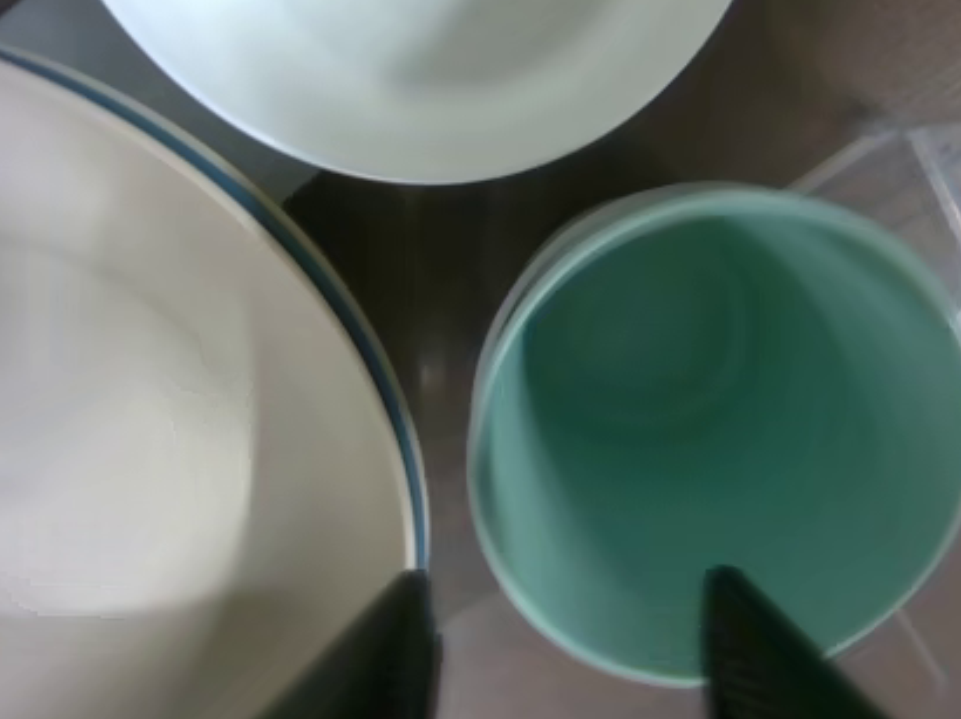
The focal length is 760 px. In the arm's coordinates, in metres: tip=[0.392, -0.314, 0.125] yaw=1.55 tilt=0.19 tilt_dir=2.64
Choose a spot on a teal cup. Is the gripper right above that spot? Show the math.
Teal cup: at (727, 406)
Going straight down, the gripper lands at: (536, 339)
Offset right in the picture ≈ 0.053 m
Offset up in the picture ≈ -0.018 m
Picture right, in the arm's axes = (cos(yaw), sin(yaw)) = (cos(1.55), sin(1.55)) = (0.021, 1.000)
Picture up, in the arm's axes = (-sin(yaw), cos(yaw)) = (-1.000, 0.021)
Move = offset right · picture right + offset up · picture up = 0.053 · (0.021, 1.000) + (-0.018) · (-1.000, 0.021) = (0.019, 0.053) m
New position = tip + move = (0.392, -0.314) + (0.019, 0.053) = (0.411, -0.261) m
Distance to move = √(0.019² + 0.053²) = 0.056 m
Lined up (within 0.02 m)? 0.056 ≥ 0.02, so no
